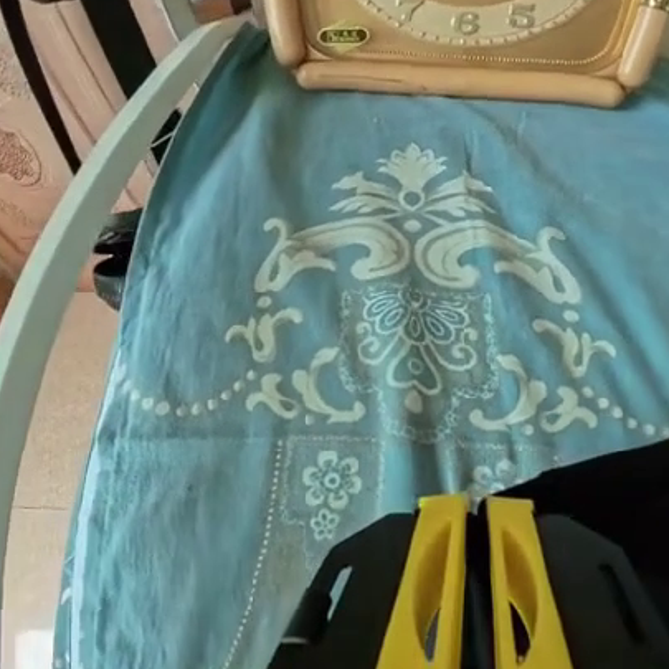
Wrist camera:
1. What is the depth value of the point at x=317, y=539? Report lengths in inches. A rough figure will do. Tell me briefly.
The camera is separated from the point at x=317, y=539 by 12 in.
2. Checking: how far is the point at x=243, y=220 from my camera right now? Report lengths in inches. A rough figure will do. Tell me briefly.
In this image, the depth of the point at x=243, y=220 is roughly 18 in.
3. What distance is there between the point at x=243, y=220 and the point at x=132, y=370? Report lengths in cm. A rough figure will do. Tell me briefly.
A string stretched from the point at x=243, y=220 to the point at x=132, y=370 would measure 17 cm.
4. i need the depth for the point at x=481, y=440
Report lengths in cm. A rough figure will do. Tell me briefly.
The depth of the point at x=481, y=440 is 31 cm.
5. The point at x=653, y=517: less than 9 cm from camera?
No.
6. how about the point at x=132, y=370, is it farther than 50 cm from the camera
No.
